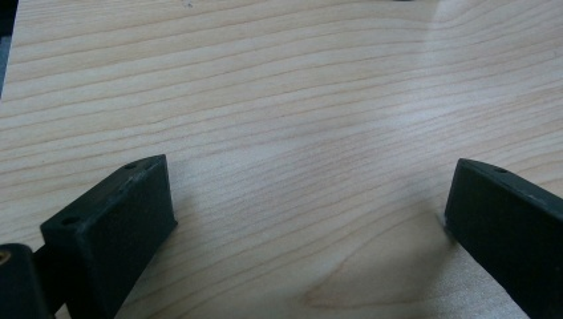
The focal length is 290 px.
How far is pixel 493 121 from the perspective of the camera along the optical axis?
0.117 metres

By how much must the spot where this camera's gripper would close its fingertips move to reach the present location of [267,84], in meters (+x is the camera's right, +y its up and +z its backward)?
(-0.016, 0.040, -0.011)

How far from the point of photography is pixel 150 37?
135 mm

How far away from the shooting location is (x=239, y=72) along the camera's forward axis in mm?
127

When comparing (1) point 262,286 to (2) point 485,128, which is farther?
(2) point 485,128

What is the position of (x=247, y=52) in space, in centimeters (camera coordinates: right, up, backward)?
(-1.6, 4.9, -13.2)

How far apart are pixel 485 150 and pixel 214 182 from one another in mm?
105

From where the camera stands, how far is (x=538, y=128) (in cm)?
11.6

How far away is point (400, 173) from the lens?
0.108m

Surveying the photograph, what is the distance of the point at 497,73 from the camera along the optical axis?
12.7 cm

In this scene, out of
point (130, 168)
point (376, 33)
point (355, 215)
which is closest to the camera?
point (130, 168)

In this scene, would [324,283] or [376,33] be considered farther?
[376,33]

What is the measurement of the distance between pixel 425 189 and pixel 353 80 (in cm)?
5.4

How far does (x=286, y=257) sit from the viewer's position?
0.312 ft

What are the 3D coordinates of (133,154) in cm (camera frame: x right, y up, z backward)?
(-5.7, 0.2, -11.0)

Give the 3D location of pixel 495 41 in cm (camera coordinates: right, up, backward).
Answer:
(10.1, 5.6, -13.5)

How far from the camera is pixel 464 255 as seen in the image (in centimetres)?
9.6

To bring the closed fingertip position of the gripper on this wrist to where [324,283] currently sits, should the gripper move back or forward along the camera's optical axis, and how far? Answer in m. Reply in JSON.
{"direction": "back", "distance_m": 0.022}

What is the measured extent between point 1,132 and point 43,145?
19 mm

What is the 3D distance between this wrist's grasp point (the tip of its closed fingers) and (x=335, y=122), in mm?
26

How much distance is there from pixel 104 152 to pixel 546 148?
0.565ft

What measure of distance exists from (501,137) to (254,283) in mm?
110

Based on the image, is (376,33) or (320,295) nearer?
(320,295)

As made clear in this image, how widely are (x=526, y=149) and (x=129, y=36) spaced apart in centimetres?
17.8

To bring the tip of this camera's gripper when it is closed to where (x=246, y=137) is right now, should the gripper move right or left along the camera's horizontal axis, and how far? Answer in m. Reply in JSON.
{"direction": "left", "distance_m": 0.023}

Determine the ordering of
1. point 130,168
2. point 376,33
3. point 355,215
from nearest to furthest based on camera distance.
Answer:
1. point 130,168
2. point 355,215
3. point 376,33

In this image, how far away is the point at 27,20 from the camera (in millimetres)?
138
